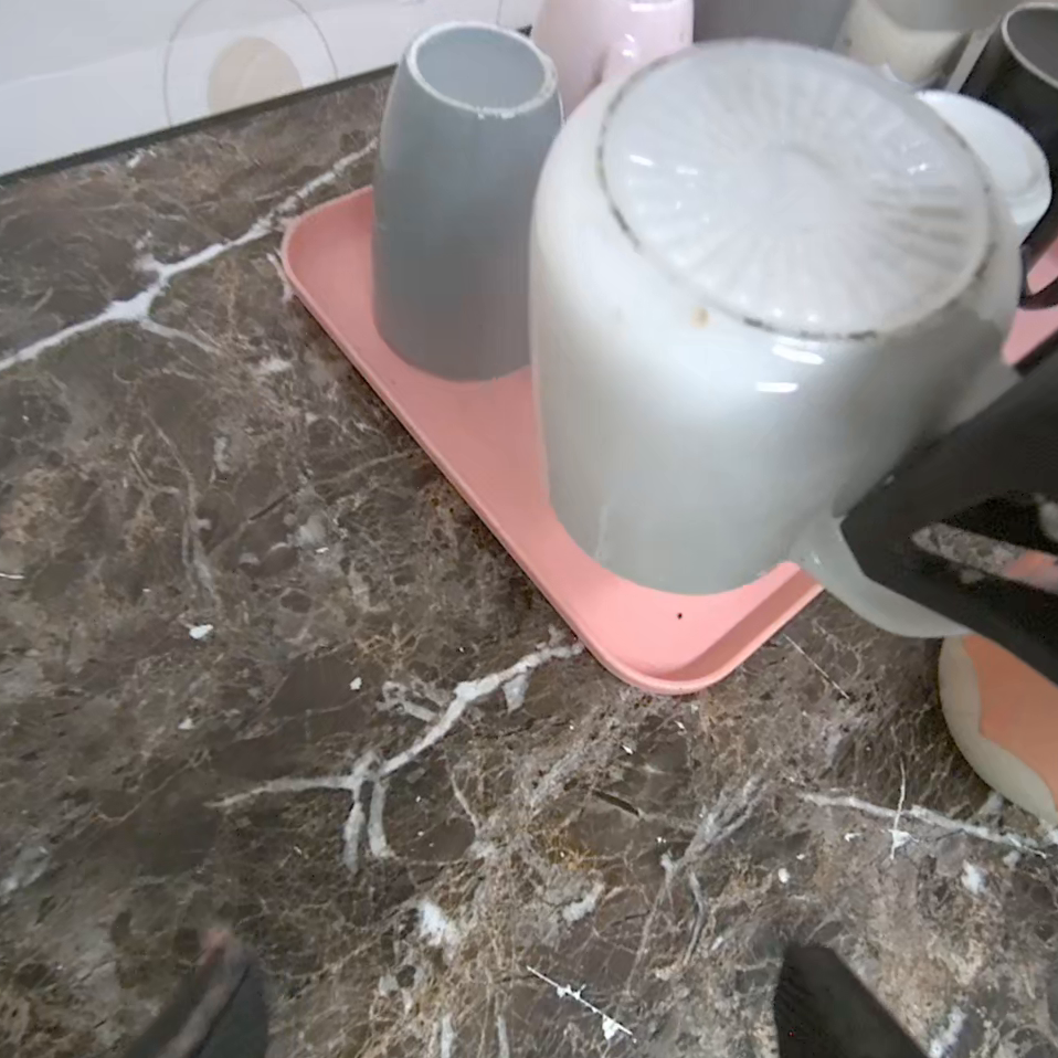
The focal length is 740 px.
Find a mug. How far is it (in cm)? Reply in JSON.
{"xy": [733, 364], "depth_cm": 12.3}
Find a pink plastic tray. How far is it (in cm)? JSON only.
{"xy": [494, 444], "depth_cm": 30.9}
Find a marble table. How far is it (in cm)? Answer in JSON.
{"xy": [46, 709], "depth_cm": 23.9}
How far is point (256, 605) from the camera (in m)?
0.27
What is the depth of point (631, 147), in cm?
13.4
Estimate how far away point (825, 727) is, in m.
0.27
